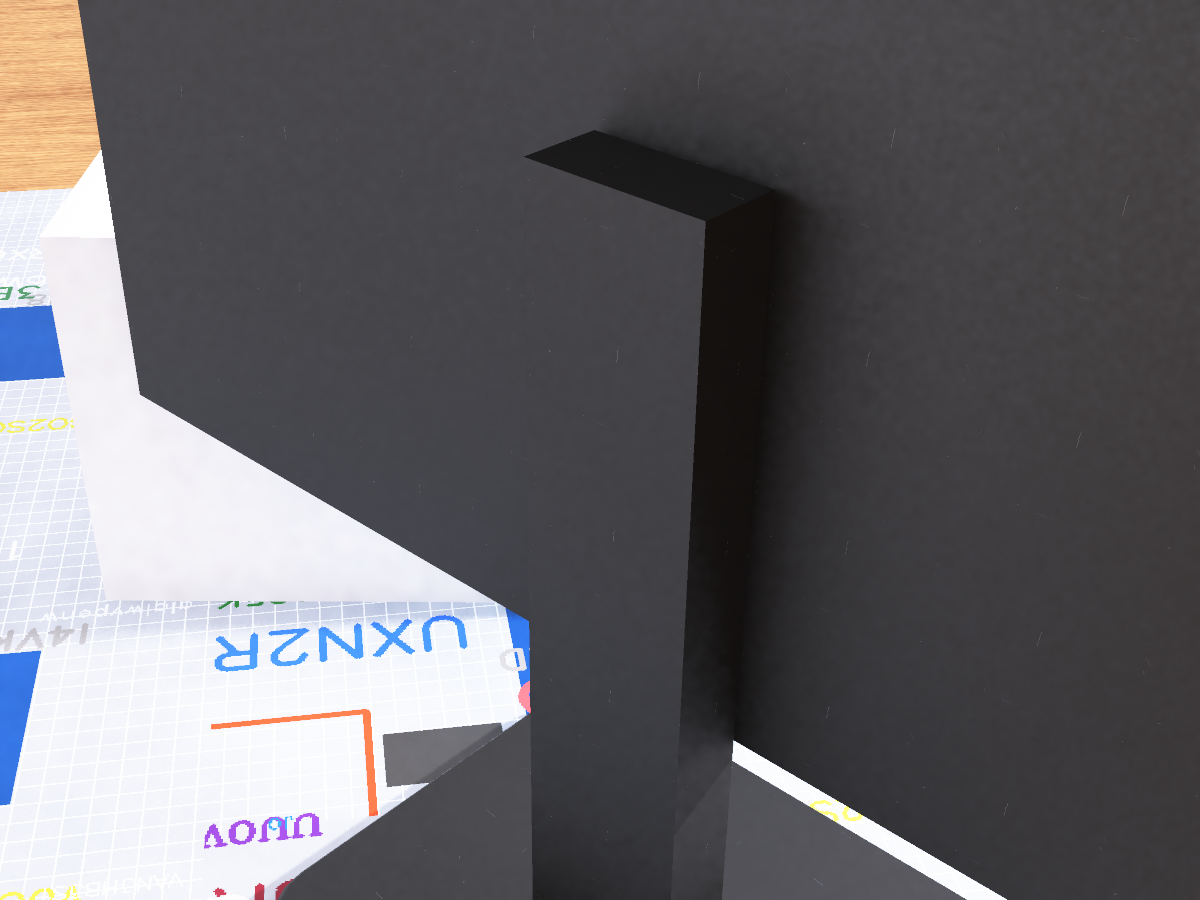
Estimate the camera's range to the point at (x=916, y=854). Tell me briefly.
The distance from the camera to the point at (x=916, y=854) is 0.567 metres.

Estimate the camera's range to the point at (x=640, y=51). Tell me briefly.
The distance from the camera to the point at (x=640, y=51) is 0.374 metres.

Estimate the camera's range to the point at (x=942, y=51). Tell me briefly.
The distance from the camera to the point at (x=942, y=51) is 0.320 metres.

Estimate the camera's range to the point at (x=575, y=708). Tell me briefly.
The distance from the camera to the point at (x=575, y=708) is 0.448 metres.

